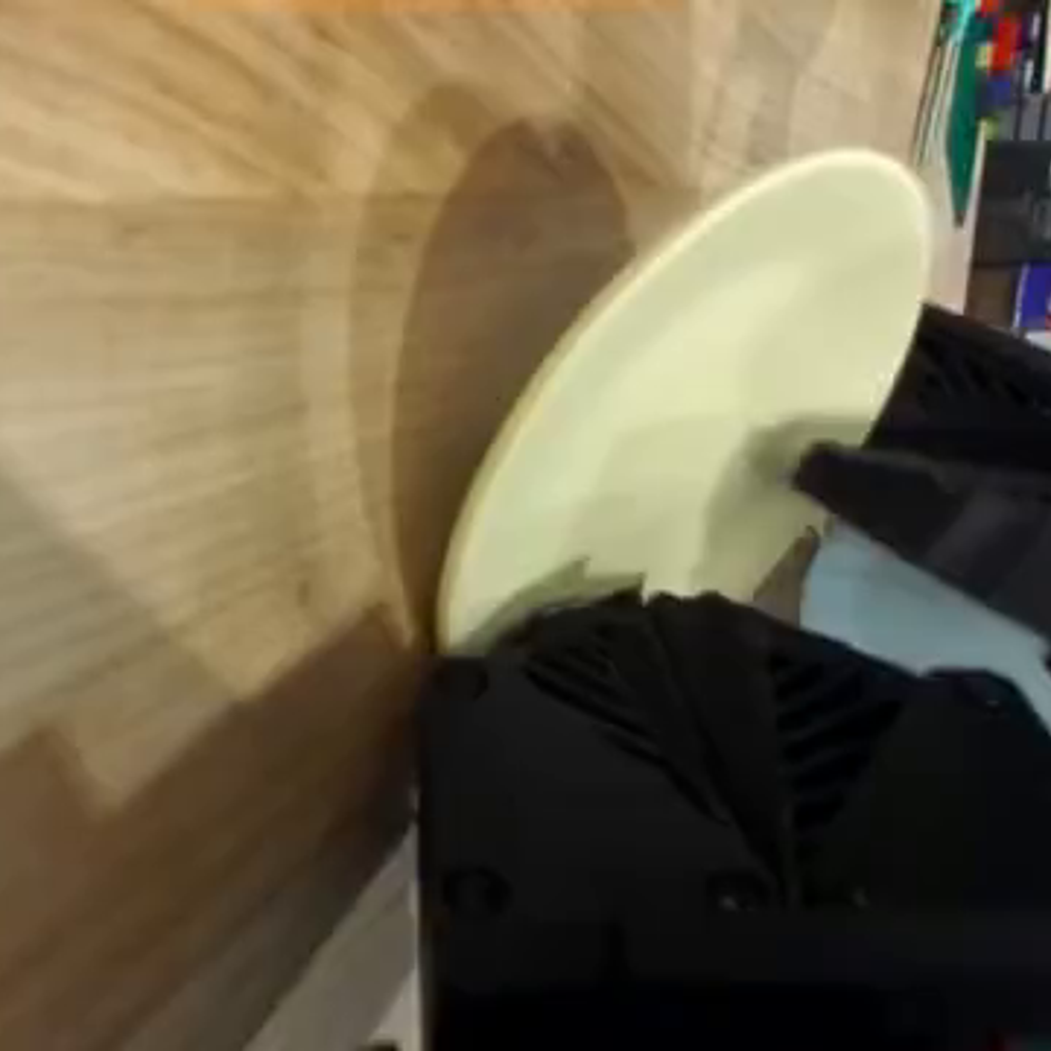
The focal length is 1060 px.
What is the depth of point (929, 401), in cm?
22.9
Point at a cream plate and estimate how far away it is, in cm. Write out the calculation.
Location: (731, 354)
Opposite edges: (545, 607), (904, 168)
Apparent size = √((904 − 545)² + (607 − 168)²) = 567 px
True size ≈ 9.0 cm
Distance from the camera = focal length × true size ÷ apparent size = 1060 × 9.0 ÷ 567 = 16.8 cm
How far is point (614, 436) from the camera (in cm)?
17.2
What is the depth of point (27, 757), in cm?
10.3
